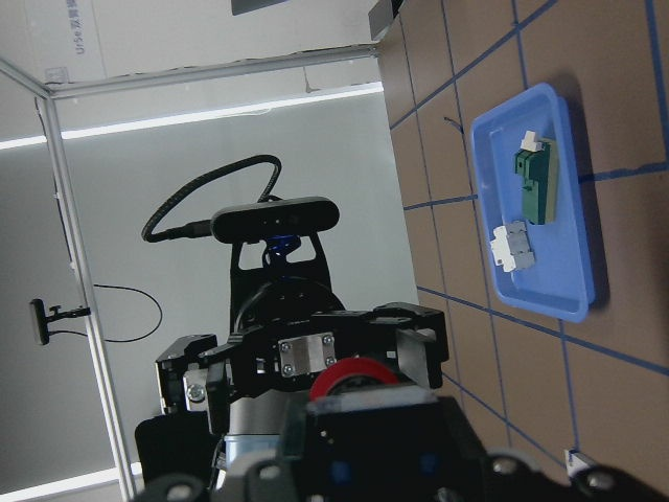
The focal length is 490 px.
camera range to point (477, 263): 101.8 cm.
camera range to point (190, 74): 133.4 cm.
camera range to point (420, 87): 111.4 cm.
